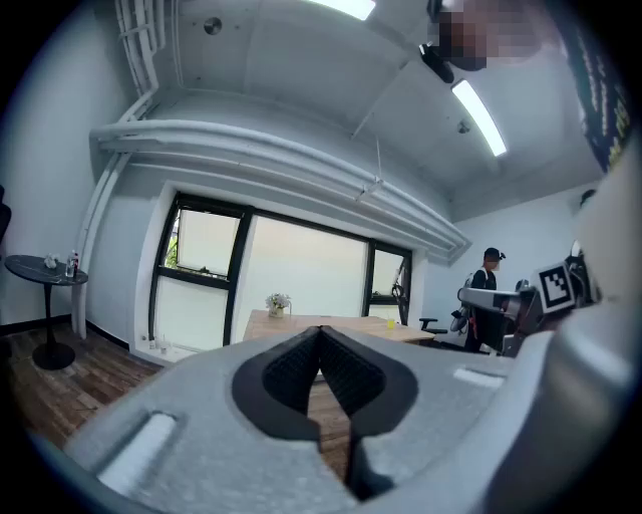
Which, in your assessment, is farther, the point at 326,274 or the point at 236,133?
the point at 326,274

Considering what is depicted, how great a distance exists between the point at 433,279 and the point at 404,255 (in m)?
0.720

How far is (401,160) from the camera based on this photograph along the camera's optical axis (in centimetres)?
222.8

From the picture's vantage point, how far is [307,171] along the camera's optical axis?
4.102 ft

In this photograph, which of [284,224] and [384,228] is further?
[384,228]

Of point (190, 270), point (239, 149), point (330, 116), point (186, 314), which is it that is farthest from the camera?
point (330, 116)

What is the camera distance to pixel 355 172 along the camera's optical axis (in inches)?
47.01

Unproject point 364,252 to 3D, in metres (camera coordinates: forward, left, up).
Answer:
(2.193, -0.628, 0.042)

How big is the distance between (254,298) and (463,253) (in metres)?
3.757

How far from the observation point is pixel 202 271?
1476mm

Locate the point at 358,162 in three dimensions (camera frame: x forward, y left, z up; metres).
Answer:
(1.816, -0.488, 1.250)

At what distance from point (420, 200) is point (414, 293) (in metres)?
1.603

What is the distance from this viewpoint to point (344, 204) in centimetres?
174.7

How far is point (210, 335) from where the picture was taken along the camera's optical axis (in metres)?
1.323

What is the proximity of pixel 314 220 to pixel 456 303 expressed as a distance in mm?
3134

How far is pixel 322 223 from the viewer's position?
187.1 centimetres

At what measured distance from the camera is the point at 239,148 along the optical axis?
40.19 inches

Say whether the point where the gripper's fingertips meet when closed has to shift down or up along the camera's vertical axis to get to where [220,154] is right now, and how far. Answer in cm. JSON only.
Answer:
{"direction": "up", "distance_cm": 92.9}

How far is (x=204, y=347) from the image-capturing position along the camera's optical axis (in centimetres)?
127.3

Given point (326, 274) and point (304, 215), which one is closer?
point (304, 215)

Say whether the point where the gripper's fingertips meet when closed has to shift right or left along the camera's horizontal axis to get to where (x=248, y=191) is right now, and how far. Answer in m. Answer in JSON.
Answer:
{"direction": "left", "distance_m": 0.741}

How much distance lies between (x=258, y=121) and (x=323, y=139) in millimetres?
820

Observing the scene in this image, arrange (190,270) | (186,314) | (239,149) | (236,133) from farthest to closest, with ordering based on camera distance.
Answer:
1. (190,270)
2. (186,314)
3. (239,149)
4. (236,133)

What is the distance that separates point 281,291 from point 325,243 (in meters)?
0.823

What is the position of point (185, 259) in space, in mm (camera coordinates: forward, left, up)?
(1444, 1630, -50)

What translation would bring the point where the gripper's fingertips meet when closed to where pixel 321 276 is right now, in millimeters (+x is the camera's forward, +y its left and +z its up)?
(1794, 16, -216)

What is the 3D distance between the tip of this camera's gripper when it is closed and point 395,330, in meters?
1.343
